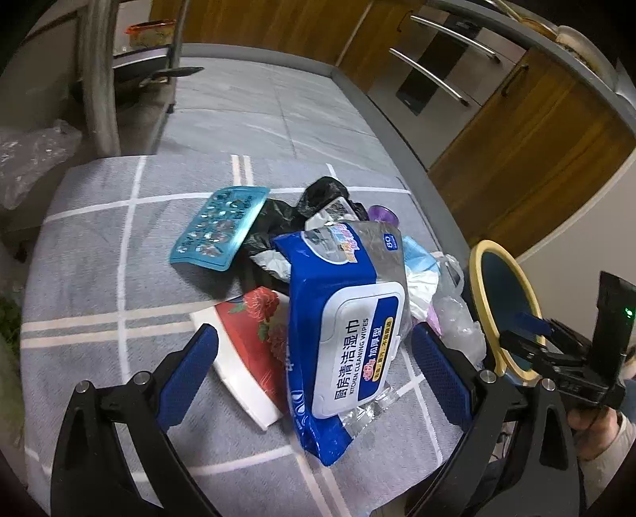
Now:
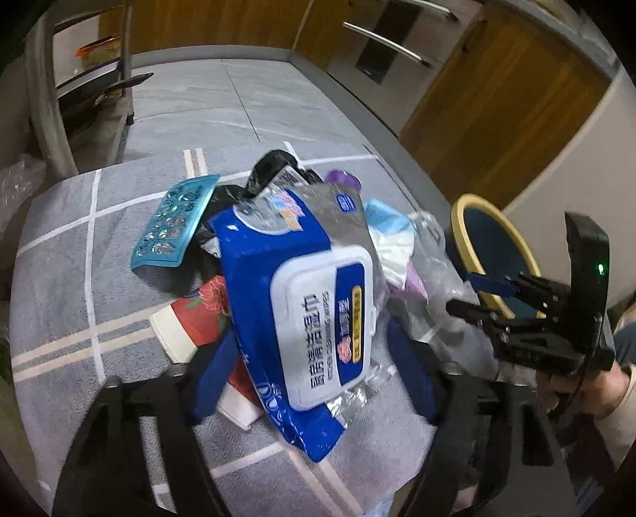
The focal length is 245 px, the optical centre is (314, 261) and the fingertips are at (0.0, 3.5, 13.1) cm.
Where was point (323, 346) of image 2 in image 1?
[353, 364]
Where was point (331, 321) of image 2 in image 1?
[365, 344]
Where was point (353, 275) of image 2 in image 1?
[389, 306]
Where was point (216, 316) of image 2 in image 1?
[257, 324]
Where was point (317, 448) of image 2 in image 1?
[328, 453]
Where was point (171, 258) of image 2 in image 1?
[217, 262]
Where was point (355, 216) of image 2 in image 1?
[396, 255]
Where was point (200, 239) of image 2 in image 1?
[249, 249]
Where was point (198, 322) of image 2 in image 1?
[240, 327]
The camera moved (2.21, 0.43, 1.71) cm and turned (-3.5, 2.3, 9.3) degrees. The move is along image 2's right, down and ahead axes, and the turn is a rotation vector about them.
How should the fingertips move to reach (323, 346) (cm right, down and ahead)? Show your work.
Match in image 1: (353, 364)
Lens distortion: too large to triangulate
Depth ≈ 12.4 cm
Right of the camera ≈ 0.4 cm
Down from the camera ≈ 4.5 cm
From the fingertips = (right, down, depth) − fingertips = (0.4, 4.5, 12.4) − (0.0, 3.5, 13.1) = (0.4, 1.0, -0.7) cm
Between the fingers? yes
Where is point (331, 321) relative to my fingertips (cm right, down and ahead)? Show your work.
Match in image 1: (365, 344)
Lens distortion: too large to triangulate
Depth ≈ 12.4 cm
Right of the camera = (x − centre x) × depth ÷ focal length = (331 − 314) × 12.4 ÷ 245 = 0.9 cm
Down from the camera = (y − centre y) × depth ÷ focal length = (321 − 261) × 12.4 ÷ 245 = 3.0 cm
From the fingertips = (right, down, depth) − fingertips = (0.9, 3.0, 12.4) − (0.0, 3.5, 13.1) = (0.9, -0.5, -0.7) cm
Between the fingers? yes
